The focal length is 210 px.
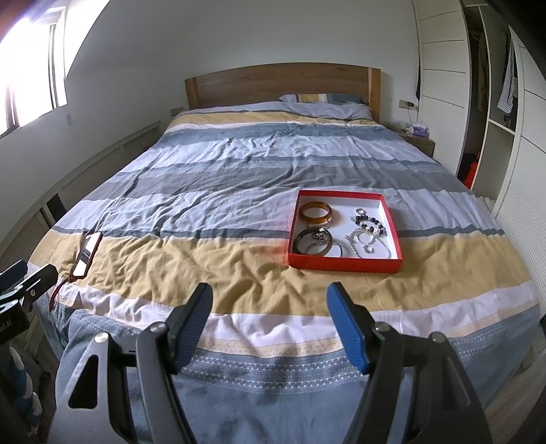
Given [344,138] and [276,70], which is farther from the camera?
[276,70]

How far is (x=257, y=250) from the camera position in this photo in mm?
383

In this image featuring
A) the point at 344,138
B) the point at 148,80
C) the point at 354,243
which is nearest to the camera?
the point at 354,243

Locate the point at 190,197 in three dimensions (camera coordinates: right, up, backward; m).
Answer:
(-0.229, 0.095, -0.571)

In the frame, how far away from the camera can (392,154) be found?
75.3 centimetres

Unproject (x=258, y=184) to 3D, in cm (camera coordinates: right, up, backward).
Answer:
(-3.4, 13.2, -59.7)

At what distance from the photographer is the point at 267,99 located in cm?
163.7

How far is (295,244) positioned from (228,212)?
0.191m

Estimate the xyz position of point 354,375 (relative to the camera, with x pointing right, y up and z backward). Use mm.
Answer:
(104, -180, -199)

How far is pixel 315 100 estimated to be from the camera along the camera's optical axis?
4.990ft

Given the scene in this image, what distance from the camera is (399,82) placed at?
1.357 m

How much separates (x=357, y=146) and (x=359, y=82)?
3.869 ft

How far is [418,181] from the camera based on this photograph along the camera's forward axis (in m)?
0.550

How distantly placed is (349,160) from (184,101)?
6.244 feet

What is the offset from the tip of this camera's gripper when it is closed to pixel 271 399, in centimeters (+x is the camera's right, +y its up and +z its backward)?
(0.1, -16.9, -6.4)

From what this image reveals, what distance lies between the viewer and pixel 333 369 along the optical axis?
211mm

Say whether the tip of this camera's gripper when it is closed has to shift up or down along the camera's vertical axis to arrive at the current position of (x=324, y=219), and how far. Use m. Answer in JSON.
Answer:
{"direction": "up", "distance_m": 0.059}

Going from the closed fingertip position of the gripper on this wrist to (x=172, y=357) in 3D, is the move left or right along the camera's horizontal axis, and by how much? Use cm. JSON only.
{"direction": "left", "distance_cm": 3.7}

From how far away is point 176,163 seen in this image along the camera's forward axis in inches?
32.44

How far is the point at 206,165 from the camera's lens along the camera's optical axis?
760 millimetres

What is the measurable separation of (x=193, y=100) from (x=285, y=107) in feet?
3.165

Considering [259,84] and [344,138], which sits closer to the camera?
[344,138]

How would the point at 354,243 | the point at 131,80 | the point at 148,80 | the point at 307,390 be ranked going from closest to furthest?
the point at 307,390
the point at 354,243
the point at 131,80
the point at 148,80

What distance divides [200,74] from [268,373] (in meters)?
2.264

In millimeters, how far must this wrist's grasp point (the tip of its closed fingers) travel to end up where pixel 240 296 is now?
203

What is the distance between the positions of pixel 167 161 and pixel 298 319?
0.923m
